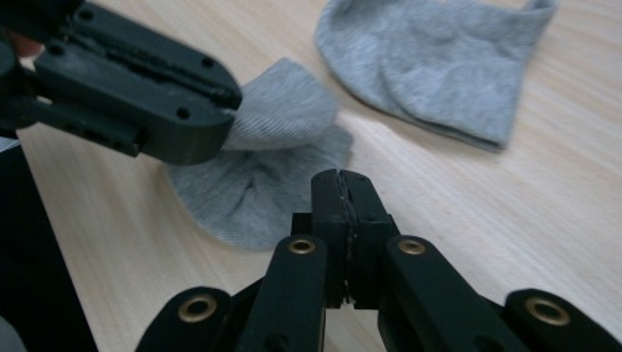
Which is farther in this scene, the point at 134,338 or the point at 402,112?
the point at 402,112

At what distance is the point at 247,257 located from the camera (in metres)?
0.125

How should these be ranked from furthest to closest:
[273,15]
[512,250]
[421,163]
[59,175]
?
[273,15] → [59,175] → [421,163] → [512,250]

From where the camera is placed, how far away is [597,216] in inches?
4.53

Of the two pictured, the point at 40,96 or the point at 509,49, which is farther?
the point at 509,49

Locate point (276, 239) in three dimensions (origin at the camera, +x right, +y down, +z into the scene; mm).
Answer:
(-13, 24, 119)

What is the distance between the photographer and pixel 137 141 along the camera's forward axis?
0.073 m

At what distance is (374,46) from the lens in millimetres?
159

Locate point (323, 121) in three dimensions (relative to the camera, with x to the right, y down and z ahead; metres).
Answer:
(0.005, -0.020, 0.114)

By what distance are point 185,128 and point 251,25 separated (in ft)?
0.480

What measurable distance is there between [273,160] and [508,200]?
0.095 m

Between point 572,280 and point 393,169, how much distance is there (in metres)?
0.071

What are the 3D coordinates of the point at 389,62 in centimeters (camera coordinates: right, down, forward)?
(3.6, -5.2, 14.6)

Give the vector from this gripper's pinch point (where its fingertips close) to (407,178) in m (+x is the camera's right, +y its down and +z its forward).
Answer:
(0.031, -0.006, 0.020)

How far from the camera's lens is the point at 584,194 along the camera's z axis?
119mm

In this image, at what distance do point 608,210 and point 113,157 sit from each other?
21.2 cm

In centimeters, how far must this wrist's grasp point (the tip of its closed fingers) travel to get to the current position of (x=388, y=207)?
2.7

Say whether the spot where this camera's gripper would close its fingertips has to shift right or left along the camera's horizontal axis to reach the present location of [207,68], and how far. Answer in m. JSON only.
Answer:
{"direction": "left", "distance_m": 0.035}

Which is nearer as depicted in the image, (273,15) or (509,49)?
(509,49)

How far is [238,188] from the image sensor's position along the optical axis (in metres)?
0.137

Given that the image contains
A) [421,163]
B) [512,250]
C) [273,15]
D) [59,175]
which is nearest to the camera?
[512,250]

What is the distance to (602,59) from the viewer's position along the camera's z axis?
0.483 ft

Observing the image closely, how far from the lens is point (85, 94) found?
6.6 centimetres

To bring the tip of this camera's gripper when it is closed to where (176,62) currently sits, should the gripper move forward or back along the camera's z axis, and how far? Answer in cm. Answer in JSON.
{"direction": "back", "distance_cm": 3.8}

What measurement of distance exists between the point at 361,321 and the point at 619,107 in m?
0.141

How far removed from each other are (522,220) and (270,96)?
0.108 meters

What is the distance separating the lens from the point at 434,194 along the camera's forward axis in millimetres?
127
